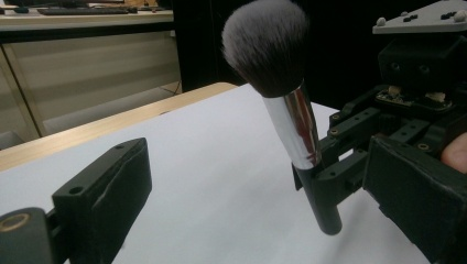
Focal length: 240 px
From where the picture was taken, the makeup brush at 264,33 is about 87 mm away.
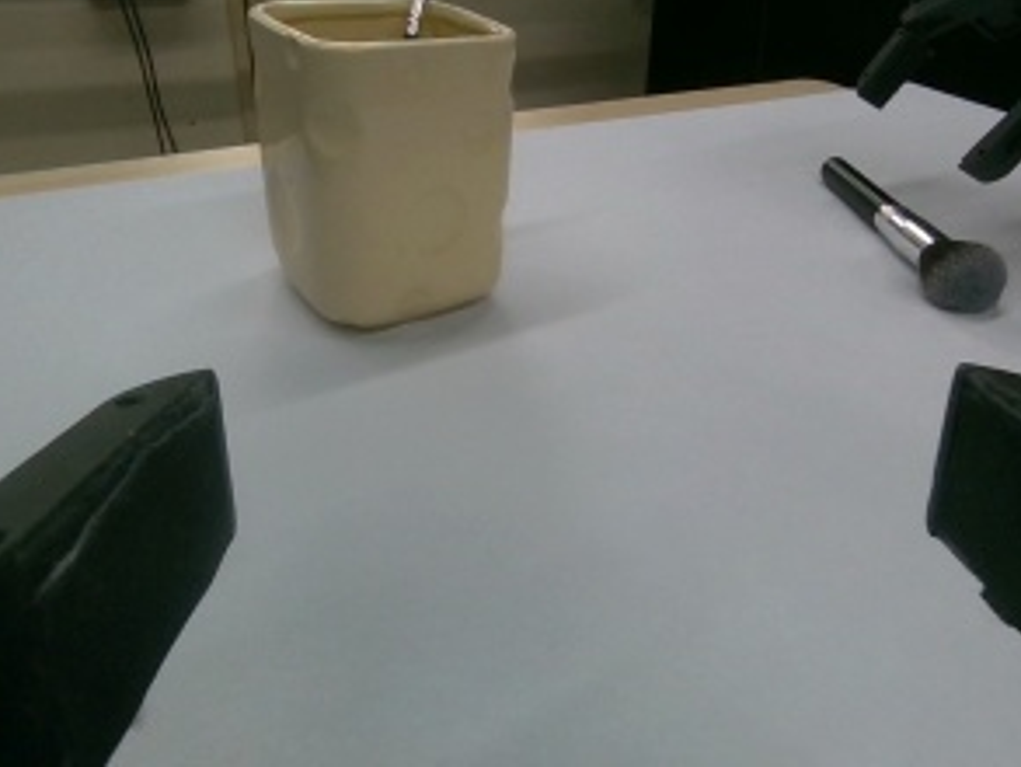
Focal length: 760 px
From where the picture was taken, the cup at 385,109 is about 248 mm away.
